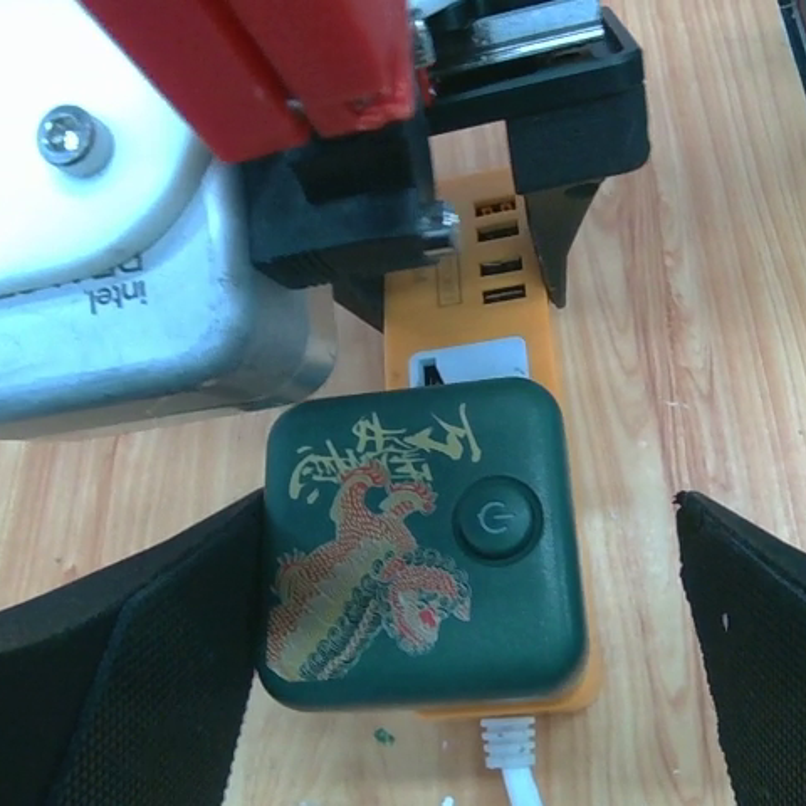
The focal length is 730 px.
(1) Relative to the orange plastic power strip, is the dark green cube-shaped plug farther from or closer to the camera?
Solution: Closer.
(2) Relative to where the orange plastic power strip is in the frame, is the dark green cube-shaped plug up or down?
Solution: Down.
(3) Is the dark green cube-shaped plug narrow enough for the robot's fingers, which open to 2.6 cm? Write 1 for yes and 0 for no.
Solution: 0
